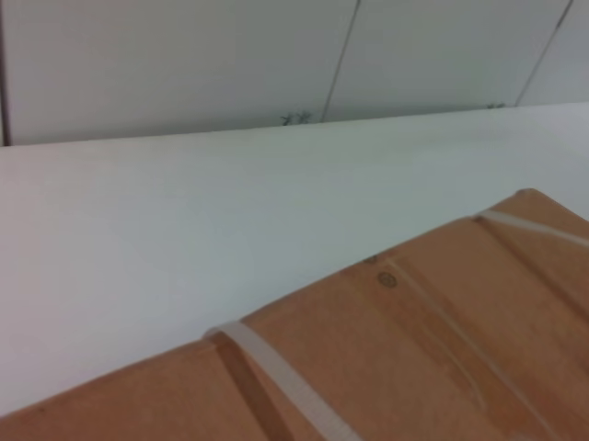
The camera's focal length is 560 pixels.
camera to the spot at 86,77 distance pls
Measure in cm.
approximately 58 cm
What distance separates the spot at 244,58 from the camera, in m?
approximately 0.66 m
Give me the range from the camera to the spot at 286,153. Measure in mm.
approximately 664 mm
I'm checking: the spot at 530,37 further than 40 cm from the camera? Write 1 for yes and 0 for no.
1
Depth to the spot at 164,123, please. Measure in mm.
approximately 657 mm
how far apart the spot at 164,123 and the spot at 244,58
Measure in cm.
approximately 12 cm
